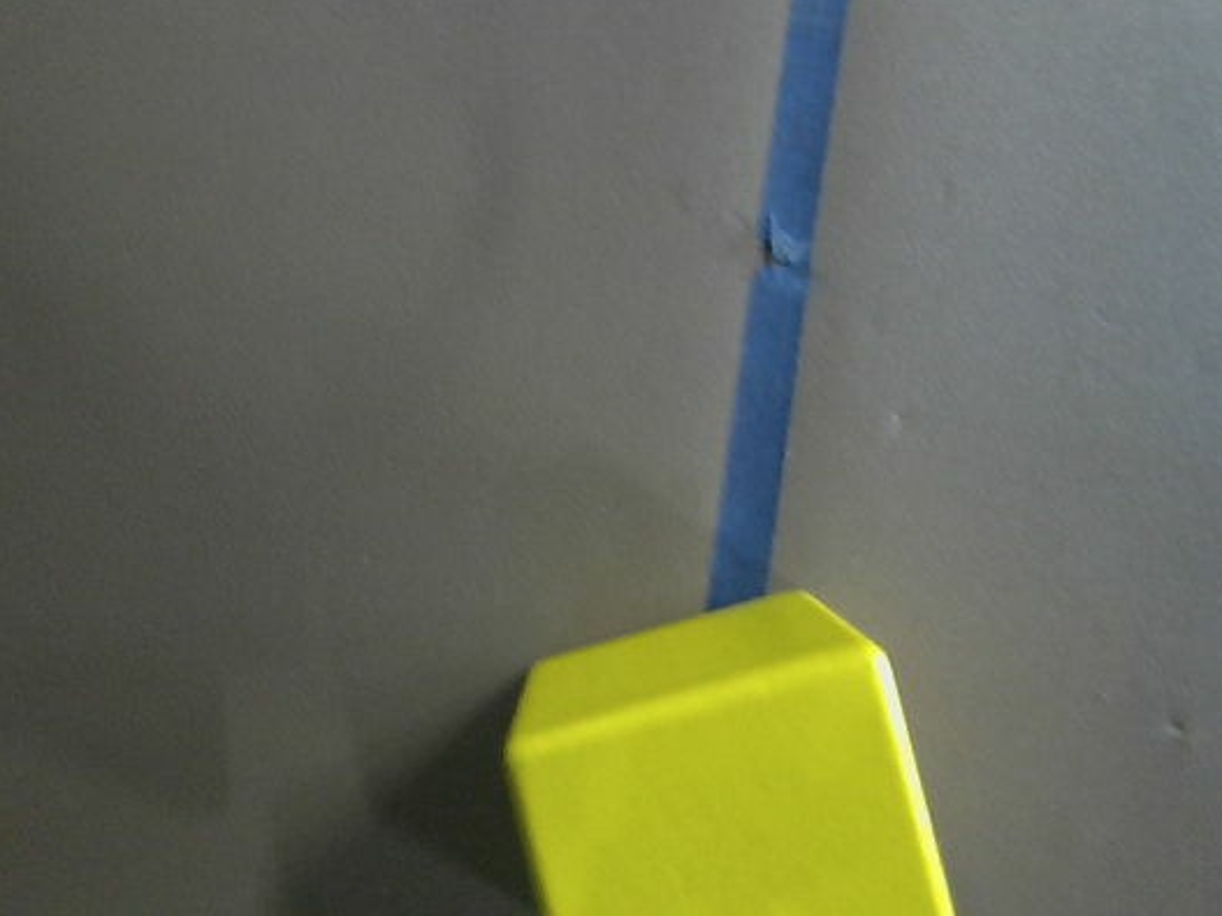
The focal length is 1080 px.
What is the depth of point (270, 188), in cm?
18.2
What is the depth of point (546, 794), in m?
0.131
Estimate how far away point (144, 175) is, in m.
0.182
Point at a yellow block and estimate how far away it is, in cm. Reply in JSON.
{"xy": [713, 764], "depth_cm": 13.2}
